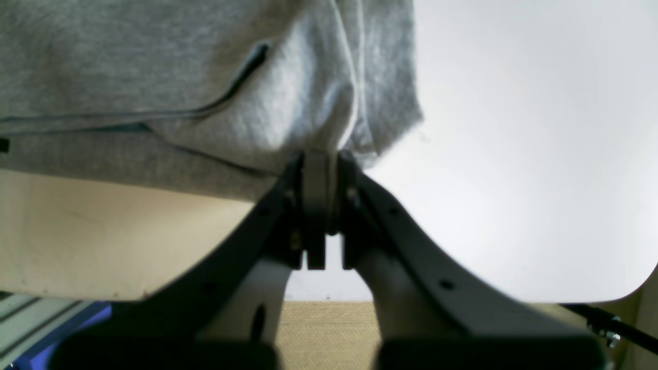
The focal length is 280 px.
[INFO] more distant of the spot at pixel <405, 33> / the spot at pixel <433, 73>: The spot at pixel <433, 73>
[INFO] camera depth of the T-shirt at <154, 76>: 12.4 cm
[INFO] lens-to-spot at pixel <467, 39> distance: 15.8 cm
